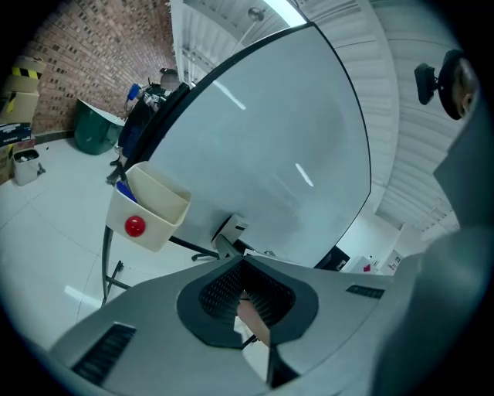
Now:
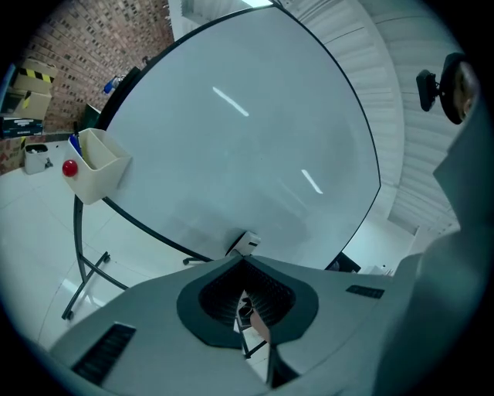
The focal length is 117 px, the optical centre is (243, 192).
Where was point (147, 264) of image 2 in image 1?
[157, 265]
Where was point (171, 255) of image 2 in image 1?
[179, 253]
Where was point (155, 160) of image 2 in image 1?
[215, 193]
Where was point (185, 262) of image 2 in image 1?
[193, 258]
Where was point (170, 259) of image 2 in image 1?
[179, 256]
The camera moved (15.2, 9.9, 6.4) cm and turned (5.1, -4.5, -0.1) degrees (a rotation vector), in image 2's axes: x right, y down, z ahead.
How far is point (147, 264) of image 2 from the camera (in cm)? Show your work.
In image 1: (157, 265)
Lens distortion: too large to triangulate
Estimated depth ≈ 82.7 cm
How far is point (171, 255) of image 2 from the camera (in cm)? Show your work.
In image 1: (179, 253)
Lens distortion: too large to triangulate
Estimated depth ≈ 107.8 cm
